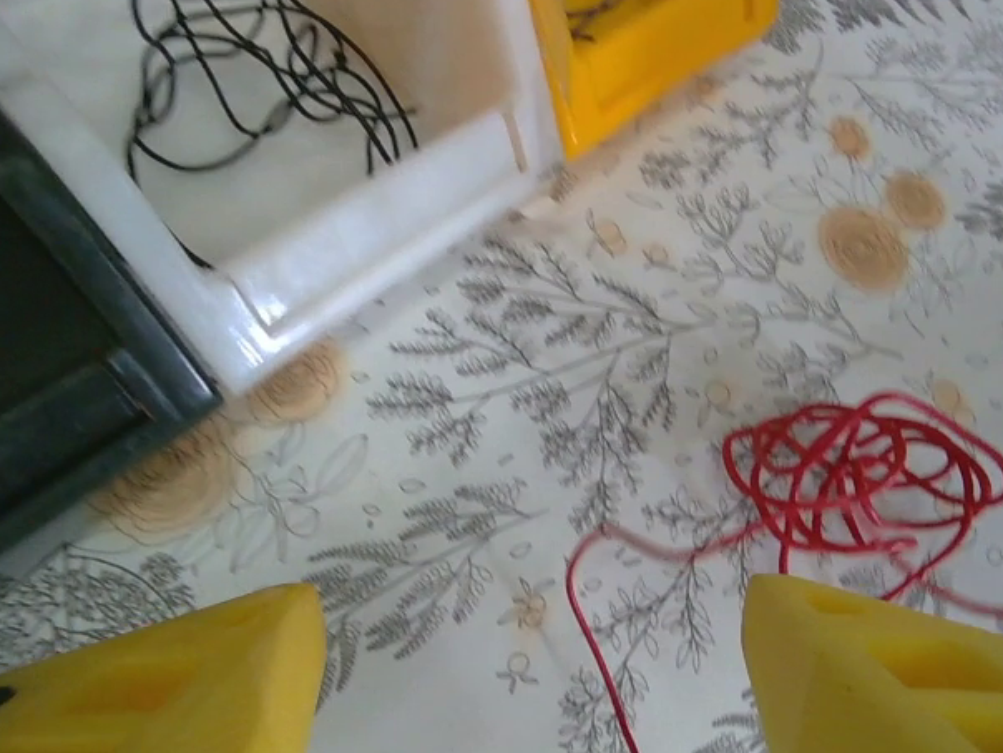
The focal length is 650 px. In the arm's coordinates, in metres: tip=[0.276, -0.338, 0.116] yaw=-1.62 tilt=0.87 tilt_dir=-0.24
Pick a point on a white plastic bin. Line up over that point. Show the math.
White plastic bin: at (304, 236)
Going straight down, the gripper lands at: (457, 629)
Gap right in the picture ≈ -0.046 m
Gap up in the picture ≈ 0.089 m
Picture right, in the arm's axes = (cos(yaw), sin(yaw)) = (cos(-1.62), sin(-1.62)) = (-0.049, -0.999)
Picture up, in the arm's axes = (-sin(yaw), cos(yaw)) = (0.999, -0.049)
Move = gap right * picture right + gap up * picture up = -0.046 * (-0.049, -0.999) + 0.089 * (0.999, -0.049) = (0.091, 0.042) m
Target = tip + move = (0.276, -0.338) + (0.091, 0.042) = (0.367, -0.296) m
Distance to move = sqrt(0.091^2 + 0.042^2) = 0.100 m
Lined up before moving (within 0.02 m)? 0.100 >= 0.02, so no
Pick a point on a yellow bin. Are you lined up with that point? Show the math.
Yellow bin: at (673, 25)
Going straight down, the gripper lands at: (457, 629)
Gap right in the picture ≈ 0.062 m
Gap up in the picture ≈ 0.187 m
Picture right, in the arm's axes = (cos(yaw), sin(yaw)) = (cos(-1.62), sin(-1.62)) = (-0.049, -0.999)
Picture up, in the arm's axes = (-sin(yaw), cos(yaw)) = (0.999, -0.049)
Move = gap right * picture right + gap up * picture up = 0.062 * (-0.049, -0.999) + 0.187 * (0.999, -0.049) = (0.184, -0.071) m
Target = tip + move = (0.276, -0.338) + (0.184, -0.071) = (0.460, -0.409) m
Distance to move = sqrt(0.184^2 + (-0.071)^2) = 0.197 m
Lined up (within 0.02 m)? 0.197 >= 0.02, so no
